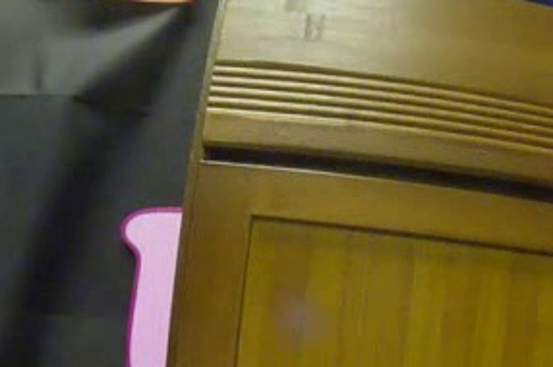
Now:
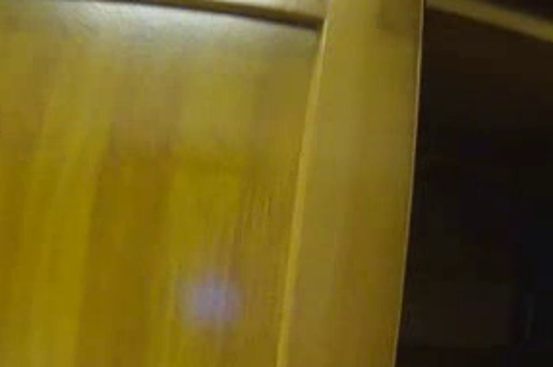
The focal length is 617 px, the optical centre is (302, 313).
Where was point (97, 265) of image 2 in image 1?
out of view
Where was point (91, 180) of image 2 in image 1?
[499, 347]
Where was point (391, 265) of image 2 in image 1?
out of view
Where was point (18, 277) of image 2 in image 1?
out of view
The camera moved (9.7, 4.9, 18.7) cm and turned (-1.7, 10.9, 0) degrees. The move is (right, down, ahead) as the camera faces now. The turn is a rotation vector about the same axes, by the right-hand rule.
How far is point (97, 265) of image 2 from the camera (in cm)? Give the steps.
In image 1: out of view, so can't triangulate
Depth ≈ 14.9 cm
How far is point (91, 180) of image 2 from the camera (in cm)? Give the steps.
In image 1: (499, 347)
Lens distortion: too large to triangulate
Depth ≈ 14.7 cm
